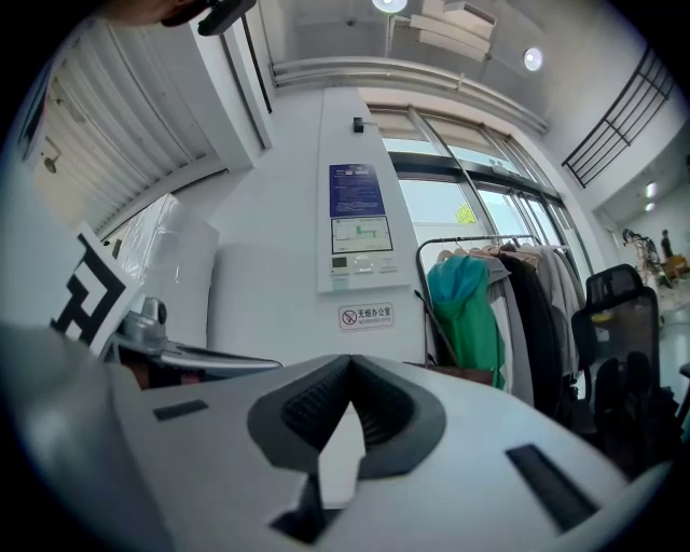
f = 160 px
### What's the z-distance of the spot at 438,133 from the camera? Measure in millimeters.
about 1847 mm

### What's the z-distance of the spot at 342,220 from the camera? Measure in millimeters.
about 825 mm

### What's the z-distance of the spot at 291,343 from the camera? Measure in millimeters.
about 679 mm

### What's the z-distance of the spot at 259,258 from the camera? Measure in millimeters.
about 803 mm

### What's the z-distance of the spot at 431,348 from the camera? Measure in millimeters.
about 617 mm

